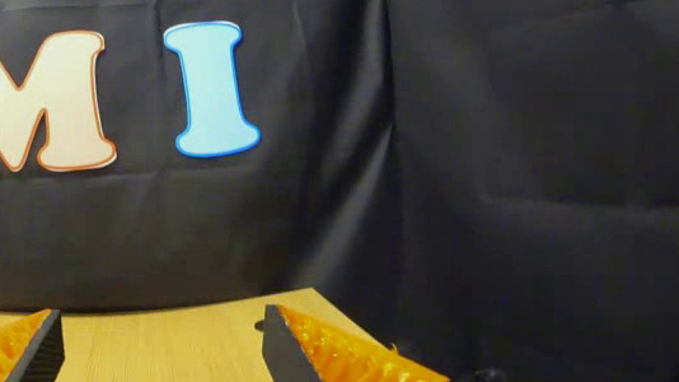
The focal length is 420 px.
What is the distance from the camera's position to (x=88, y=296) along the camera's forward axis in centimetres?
72.4

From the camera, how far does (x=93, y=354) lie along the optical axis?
1.930ft

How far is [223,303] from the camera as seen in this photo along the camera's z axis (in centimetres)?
88.7

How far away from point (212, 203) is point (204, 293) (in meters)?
0.241

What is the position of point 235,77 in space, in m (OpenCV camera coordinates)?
(-0.218, -0.281, 0.835)

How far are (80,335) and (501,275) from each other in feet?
2.902

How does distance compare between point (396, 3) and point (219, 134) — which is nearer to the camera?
point (219, 134)

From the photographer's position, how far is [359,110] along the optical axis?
39.47 inches

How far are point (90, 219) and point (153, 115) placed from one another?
0.278m

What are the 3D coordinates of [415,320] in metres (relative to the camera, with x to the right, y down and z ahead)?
(0.239, 0.398, 1.084)

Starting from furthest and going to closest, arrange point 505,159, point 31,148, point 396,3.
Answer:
1. point 396,3
2. point 505,159
3. point 31,148

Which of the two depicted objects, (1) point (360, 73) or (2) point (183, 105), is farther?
(1) point (360, 73)

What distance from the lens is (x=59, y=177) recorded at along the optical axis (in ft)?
2.140

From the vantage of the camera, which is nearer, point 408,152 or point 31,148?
point 31,148

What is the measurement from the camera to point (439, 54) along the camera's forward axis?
0.909m

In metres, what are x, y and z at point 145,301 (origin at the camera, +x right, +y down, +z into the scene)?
(-0.398, 0.287, 0.794)

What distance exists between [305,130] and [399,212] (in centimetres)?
36.9

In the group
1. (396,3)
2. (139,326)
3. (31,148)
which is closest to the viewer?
(31,148)

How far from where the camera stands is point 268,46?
34.39 inches

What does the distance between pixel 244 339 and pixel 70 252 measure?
40.6 centimetres

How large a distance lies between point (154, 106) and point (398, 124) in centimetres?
61.7

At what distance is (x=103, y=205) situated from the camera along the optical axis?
70.7cm

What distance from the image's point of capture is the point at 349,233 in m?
1.026
